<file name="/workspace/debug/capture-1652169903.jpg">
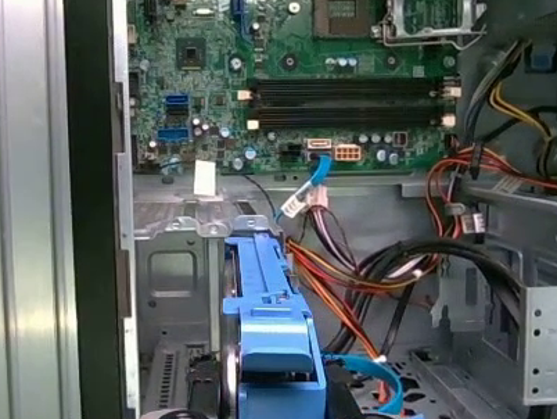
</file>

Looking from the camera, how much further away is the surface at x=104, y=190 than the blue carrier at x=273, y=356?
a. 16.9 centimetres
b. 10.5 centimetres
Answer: b
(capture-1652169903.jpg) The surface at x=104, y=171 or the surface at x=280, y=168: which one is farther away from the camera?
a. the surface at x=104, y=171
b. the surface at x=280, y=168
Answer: b
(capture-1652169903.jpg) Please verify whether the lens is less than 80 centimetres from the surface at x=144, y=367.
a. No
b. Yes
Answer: b
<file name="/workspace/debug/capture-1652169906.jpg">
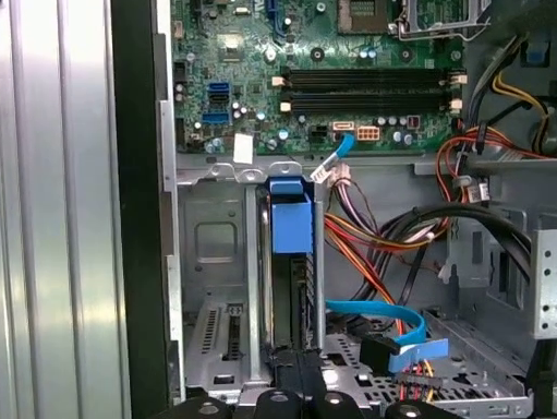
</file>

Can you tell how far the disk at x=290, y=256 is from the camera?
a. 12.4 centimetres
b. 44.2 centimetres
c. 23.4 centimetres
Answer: c
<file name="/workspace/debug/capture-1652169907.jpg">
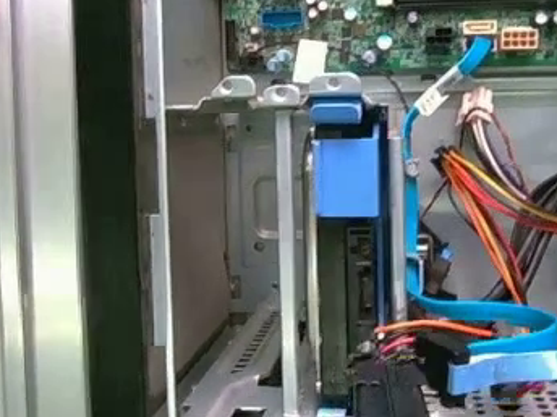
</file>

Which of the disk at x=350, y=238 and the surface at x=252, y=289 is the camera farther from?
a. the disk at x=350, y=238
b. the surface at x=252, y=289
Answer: b
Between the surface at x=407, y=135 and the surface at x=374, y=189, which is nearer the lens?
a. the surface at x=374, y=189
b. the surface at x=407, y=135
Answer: a
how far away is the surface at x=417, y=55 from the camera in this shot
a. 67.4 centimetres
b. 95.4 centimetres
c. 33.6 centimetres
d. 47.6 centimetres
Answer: c
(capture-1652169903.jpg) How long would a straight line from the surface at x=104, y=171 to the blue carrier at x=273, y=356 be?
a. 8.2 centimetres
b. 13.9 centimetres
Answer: b
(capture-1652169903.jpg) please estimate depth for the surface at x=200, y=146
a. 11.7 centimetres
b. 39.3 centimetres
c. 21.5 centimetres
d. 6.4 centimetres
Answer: b
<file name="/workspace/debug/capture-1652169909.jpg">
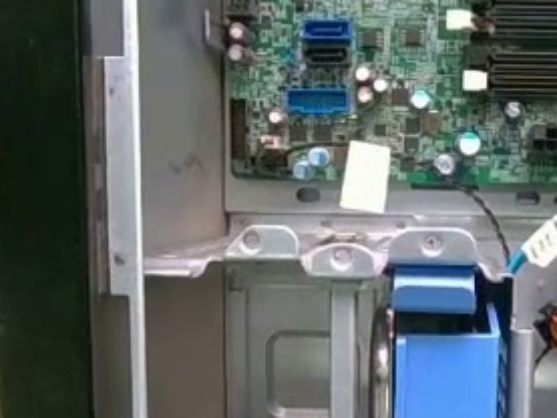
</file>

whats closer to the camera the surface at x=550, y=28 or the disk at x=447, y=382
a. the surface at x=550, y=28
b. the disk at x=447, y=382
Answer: b
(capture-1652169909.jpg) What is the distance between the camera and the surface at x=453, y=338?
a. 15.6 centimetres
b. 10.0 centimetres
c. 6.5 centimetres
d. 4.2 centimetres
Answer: a
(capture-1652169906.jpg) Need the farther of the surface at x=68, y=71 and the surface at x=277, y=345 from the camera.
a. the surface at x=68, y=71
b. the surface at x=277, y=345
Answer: a
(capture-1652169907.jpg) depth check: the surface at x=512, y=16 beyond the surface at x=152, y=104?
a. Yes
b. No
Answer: a
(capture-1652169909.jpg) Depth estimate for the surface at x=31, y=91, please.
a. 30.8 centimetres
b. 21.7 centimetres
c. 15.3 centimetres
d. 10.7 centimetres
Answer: c
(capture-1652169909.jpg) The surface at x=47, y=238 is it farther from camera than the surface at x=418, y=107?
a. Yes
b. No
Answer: b
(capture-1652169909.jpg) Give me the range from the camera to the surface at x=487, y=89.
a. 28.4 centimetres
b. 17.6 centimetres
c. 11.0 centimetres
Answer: a
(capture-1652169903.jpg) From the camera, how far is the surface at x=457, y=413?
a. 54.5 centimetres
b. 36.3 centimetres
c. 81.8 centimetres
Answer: b
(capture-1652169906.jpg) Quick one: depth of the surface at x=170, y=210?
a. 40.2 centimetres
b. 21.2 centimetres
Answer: b
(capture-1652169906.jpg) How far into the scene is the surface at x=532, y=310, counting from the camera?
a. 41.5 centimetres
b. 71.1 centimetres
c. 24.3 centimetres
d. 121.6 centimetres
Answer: c
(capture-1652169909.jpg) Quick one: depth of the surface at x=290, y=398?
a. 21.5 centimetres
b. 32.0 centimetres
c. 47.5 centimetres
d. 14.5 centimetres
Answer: b
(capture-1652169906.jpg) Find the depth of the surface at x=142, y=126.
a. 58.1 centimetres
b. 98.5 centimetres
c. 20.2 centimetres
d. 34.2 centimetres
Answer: c
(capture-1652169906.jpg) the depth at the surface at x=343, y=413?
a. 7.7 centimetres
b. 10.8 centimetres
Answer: b
